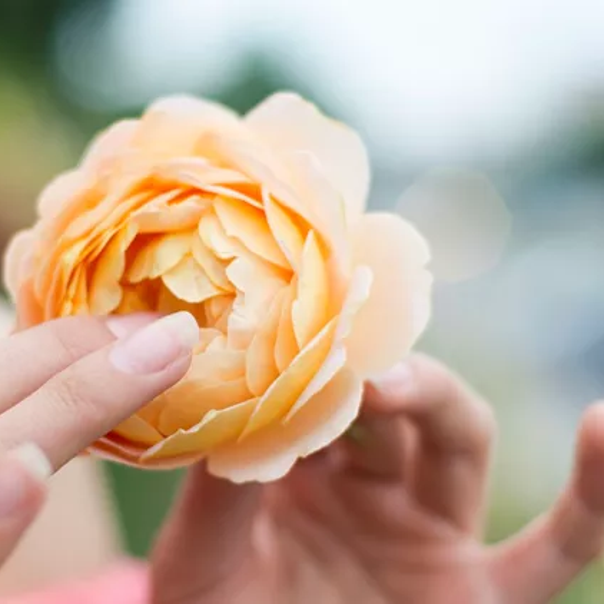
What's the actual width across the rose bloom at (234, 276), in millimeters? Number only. 74
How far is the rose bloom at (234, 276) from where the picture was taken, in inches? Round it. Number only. 10
